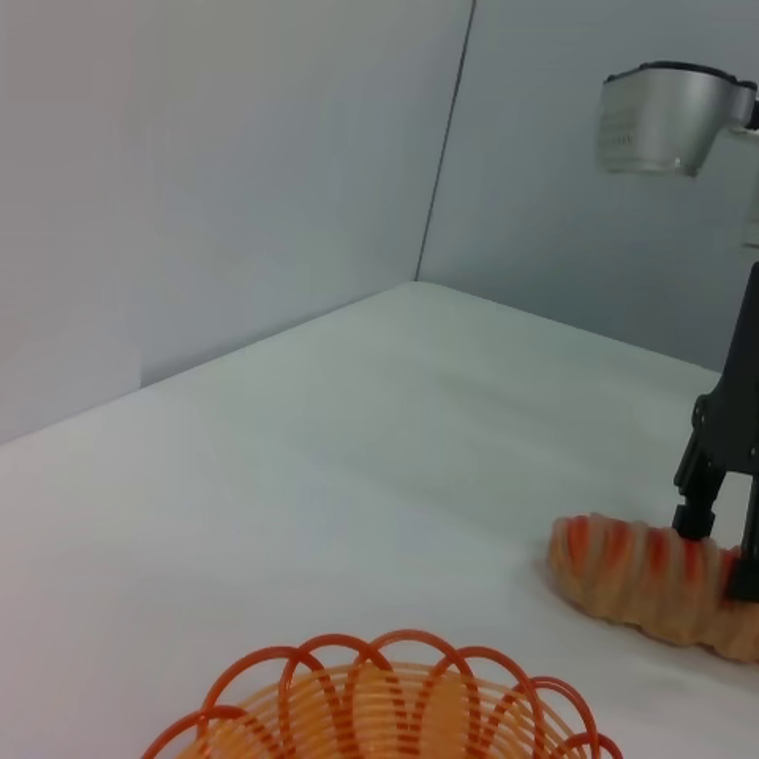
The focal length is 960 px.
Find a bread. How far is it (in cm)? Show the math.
Pixel: (630, 573)
Edge pixels: (686, 644), (714, 543)
Span in the image = √((714 − 686)² + (644 − 543)²) = 105 px
Actual span ≈ 4.8 cm
Distance from the camera = focal length × actual span / span in the image = 960 × 4.8 / 105 = 43.9 cm
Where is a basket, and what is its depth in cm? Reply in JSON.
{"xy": [373, 707], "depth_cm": 32.4}
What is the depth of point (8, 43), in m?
0.42
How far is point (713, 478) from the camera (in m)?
0.45
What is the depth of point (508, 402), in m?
0.67
